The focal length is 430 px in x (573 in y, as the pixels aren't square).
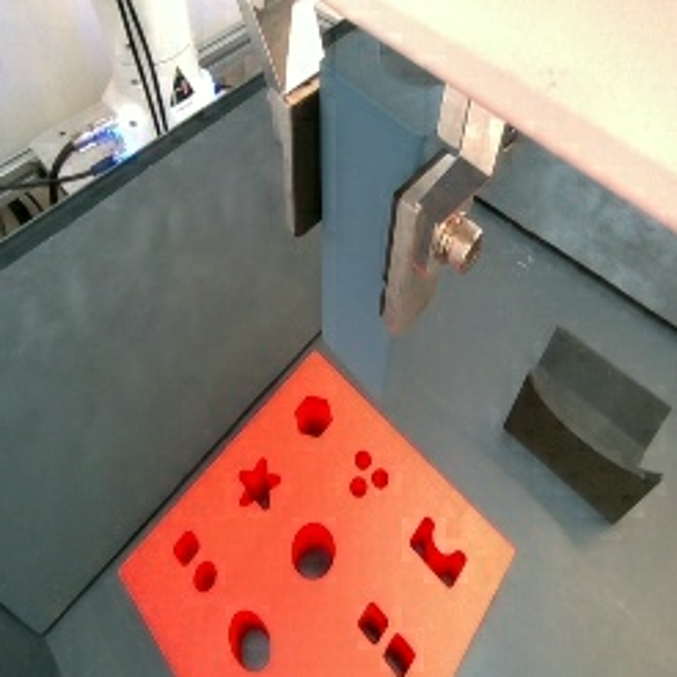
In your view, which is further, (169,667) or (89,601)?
(89,601)

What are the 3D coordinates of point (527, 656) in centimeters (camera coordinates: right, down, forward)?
(15.7, 19.9, 35.9)

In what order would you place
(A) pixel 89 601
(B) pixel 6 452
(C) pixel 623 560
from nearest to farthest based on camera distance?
(B) pixel 6 452, (A) pixel 89 601, (C) pixel 623 560

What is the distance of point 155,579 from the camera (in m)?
0.336

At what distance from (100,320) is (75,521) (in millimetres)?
135

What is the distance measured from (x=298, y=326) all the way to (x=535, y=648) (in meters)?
0.324

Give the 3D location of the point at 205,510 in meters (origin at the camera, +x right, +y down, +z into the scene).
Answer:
(-0.114, 0.110, 0.363)

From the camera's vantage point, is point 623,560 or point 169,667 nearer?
point 169,667

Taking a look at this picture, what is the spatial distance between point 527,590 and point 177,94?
58.4 cm

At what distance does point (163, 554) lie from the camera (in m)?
0.345

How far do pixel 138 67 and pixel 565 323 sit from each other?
566 millimetres

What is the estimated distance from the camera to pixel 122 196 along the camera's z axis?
1.297 feet

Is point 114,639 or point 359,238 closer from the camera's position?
point 359,238

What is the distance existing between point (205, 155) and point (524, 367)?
1.283 ft

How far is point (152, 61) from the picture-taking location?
0.514 m

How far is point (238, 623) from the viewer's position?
0.332 metres

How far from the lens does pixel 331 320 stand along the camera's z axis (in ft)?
0.632

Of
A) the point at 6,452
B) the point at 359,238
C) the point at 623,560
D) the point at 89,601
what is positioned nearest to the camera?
the point at 359,238

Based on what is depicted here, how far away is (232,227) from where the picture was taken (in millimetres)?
451

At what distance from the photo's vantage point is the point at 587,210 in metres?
0.561

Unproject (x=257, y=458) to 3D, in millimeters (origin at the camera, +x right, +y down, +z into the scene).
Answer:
(-73, 81, 387)

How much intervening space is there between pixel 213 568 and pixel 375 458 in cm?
15.4

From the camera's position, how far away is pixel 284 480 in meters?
0.377
